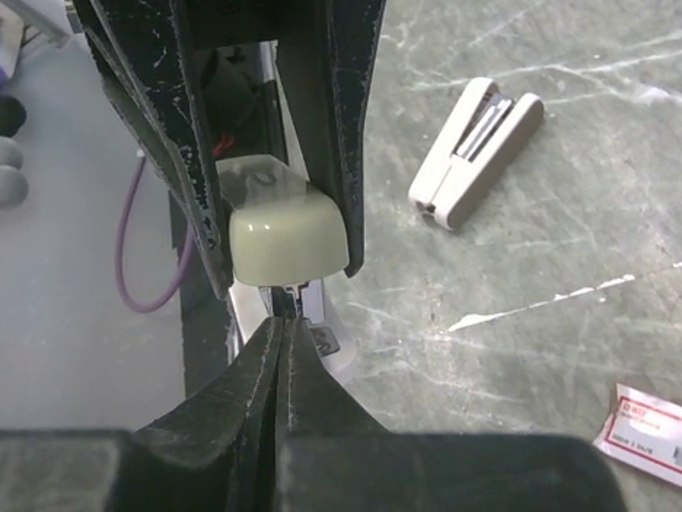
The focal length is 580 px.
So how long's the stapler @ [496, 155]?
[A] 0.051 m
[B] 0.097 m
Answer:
B
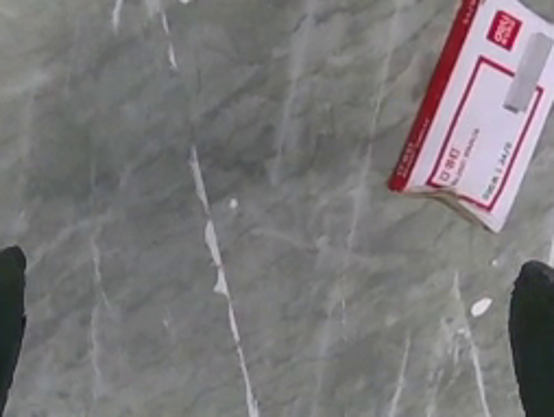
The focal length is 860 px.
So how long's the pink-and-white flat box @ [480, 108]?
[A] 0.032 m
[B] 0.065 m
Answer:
B
